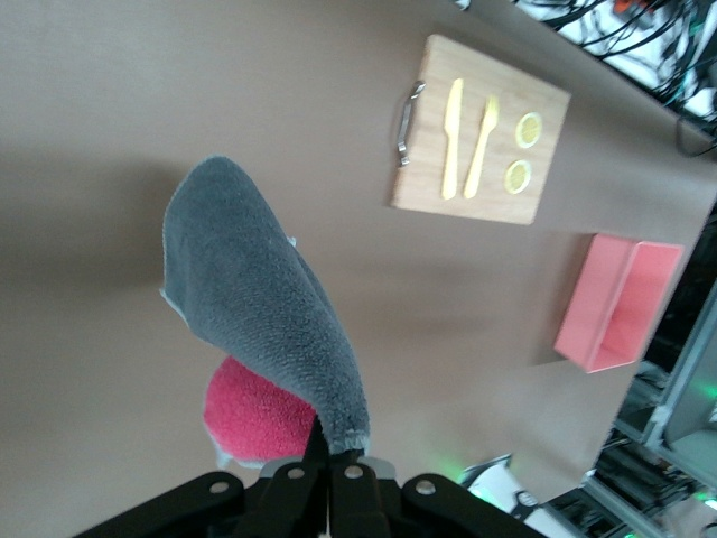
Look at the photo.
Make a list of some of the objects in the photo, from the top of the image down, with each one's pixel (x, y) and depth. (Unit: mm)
1. yellow fork: [490, 120], 668 mm
2. yellow knife: [452, 122], 632 mm
3. lemon slice: [529, 129], 726 mm
4. lemon slice: [518, 176], 756 mm
5. wooden cutting board: [417, 187], 647 mm
6. pink plastic bin: [620, 290], 956 mm

